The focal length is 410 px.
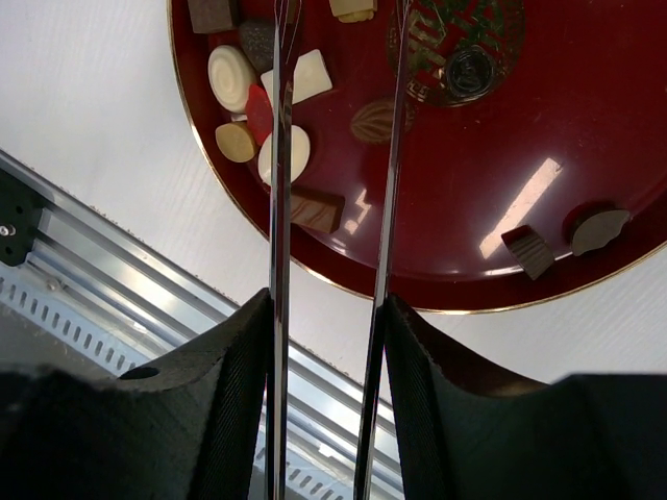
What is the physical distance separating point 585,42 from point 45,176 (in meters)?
0.36

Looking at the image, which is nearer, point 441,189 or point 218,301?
point 441,189

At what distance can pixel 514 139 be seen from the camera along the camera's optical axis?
0.22m

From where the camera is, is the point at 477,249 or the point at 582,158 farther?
the point at 477,249

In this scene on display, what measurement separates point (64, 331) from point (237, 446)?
1.125 ft

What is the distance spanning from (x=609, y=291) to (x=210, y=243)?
0.26m

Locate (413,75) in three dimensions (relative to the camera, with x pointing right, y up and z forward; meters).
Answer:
(0.043, 0.095, 0.222)

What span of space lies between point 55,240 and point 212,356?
30.6cm

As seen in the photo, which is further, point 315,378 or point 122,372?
point 122,372

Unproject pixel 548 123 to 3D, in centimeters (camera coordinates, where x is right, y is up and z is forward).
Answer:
(11.4, 6.7, 21.6)

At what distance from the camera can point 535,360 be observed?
0.878 feet

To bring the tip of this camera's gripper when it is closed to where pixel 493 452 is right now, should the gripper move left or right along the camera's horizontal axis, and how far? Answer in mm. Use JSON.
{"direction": "right", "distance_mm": 22}

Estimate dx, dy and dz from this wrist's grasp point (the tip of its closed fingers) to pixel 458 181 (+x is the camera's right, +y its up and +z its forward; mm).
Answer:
(74, 57, 87)

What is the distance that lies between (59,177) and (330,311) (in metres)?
0.22

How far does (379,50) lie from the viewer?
0.22m

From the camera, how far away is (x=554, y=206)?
0.755 feet

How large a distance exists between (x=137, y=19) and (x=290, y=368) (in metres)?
0.26

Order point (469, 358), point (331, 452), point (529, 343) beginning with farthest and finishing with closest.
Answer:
point (331, 452), point (529, 343), point (469, 358)

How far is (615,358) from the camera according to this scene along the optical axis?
255 millimetres

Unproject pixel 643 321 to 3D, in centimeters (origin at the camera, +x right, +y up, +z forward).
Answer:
(18.6, -4.3, 24.4)

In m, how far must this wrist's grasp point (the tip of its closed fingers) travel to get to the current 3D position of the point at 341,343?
0.15

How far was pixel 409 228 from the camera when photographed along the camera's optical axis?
252 mm

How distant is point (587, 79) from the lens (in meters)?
0.21

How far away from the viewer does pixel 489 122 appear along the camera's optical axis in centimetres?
22.2

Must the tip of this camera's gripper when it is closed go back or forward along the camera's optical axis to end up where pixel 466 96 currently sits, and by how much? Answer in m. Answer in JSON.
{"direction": "forward", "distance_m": 0.059}

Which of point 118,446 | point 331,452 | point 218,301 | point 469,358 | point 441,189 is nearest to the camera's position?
point 118,446

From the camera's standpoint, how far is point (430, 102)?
224 mm
